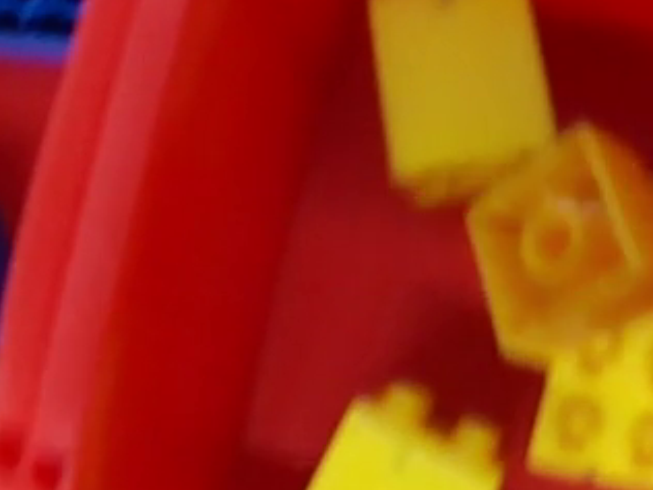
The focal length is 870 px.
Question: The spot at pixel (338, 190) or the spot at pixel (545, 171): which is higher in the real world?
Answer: spot at pixel (545, 171)

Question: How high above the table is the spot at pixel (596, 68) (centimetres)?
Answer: 0.0

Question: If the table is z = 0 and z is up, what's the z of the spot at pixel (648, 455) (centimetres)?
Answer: 1.5

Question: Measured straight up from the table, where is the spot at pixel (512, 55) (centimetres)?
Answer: 3.6

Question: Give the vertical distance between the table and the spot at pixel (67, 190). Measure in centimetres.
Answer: 7.9

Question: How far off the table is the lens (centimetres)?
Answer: 19.6

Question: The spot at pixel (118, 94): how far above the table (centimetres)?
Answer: 8.1

